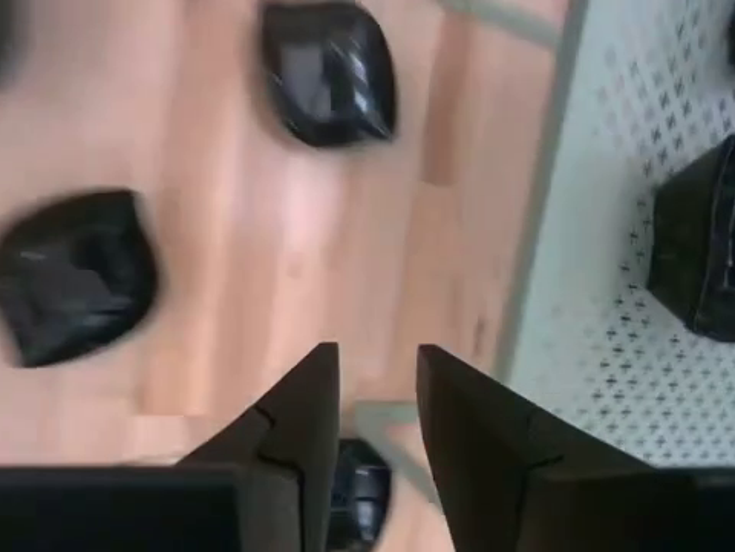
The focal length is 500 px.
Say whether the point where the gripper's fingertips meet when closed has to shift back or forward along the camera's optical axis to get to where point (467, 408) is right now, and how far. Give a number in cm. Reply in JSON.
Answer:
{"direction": "back", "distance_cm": 3.2}

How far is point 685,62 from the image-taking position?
0.827 feet

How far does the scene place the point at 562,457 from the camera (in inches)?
2.45

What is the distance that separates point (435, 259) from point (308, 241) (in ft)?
0.339

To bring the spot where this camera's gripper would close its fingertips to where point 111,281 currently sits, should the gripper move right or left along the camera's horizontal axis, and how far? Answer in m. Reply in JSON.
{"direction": "left", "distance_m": 0.145}

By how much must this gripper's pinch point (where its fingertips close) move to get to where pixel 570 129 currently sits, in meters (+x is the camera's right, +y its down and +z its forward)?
(0.086, -0.083, 0.115)

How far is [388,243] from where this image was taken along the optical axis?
0.366m

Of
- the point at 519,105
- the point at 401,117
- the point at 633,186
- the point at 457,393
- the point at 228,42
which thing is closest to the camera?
the point at 457,393

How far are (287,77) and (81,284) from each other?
0.552 ft

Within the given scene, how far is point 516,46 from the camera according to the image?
15.42 inches

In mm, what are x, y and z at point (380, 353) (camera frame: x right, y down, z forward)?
(9, 58, 375)

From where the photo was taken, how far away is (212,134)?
0.303 meters

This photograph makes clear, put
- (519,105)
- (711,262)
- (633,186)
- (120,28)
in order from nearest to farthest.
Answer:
1. (711,262)
2. (633,186)
3. (120,28)
4. (519,105)

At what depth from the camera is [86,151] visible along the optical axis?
0.274 meters

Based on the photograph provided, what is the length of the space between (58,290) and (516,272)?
237mm

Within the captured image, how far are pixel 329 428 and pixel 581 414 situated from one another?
20.6cm

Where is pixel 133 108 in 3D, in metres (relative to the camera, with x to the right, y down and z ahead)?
(-0.137, -0.098, 0.281)

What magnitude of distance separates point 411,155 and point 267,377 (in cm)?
18.8

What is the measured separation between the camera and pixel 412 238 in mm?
374

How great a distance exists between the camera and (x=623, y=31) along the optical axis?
0.760 ft

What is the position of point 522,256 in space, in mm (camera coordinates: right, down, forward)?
(69, -9, 229)

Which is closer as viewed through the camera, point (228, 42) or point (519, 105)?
point (228, 42)

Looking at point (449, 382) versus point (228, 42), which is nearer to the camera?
point (449, 382)

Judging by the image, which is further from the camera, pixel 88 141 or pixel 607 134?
pixel 88 141

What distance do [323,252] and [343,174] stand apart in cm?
5.5

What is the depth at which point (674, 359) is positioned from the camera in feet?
0.911

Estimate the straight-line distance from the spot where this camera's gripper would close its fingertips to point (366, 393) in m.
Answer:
0.273
